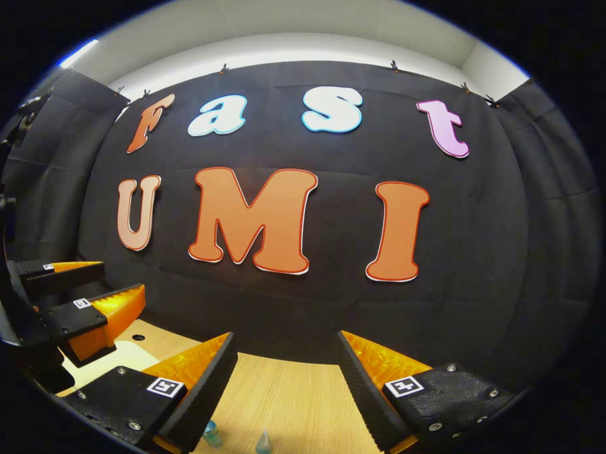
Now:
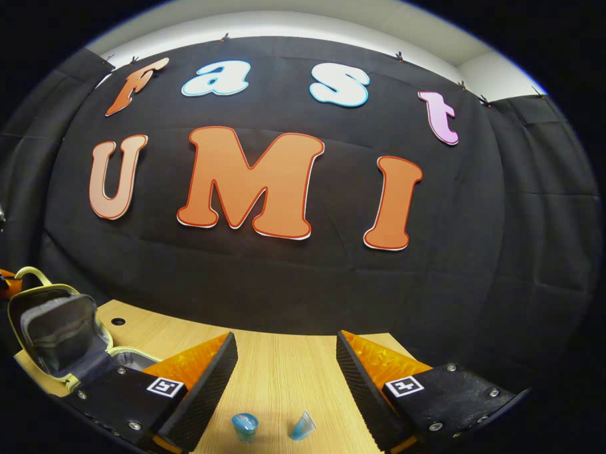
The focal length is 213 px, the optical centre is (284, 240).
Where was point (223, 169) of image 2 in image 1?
[225, 209]
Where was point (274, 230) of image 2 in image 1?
[273, 265]
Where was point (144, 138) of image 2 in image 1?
[158, 178]
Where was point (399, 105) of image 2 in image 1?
[397, 122]
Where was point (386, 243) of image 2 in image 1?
[391, 275]
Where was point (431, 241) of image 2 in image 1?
[444, 268]
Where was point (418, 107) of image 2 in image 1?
[419, 120]
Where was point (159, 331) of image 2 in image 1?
[173, 350]
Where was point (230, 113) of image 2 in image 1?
[230, 151]
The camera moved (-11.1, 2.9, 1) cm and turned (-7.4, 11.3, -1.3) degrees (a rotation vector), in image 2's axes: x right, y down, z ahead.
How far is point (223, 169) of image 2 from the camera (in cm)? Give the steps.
Match in image 1: (225, 209)
Lens distortion: too large to triangulate
Depth by eye ≈ 49.5 cm
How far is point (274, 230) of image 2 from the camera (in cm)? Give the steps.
Match in image 1: (273, 265)
Lens distortion: small
Without the rotation = (273, 265) rotated by (7.4, -11.3, 1.3) degrees = (230, 237)
Disparity in x = 230 − 274 = -44 px
Pixels from centre = 230 − 284 = -54 px
Depth = (focal length × move right − pixels from centre × move ahead) / disparity = (213 × (-11.1) − (-54) × 1) / (-44) = (-2364.3 − (-54)) / (-44) = -2310.3 / (-44) = 52.5 cm
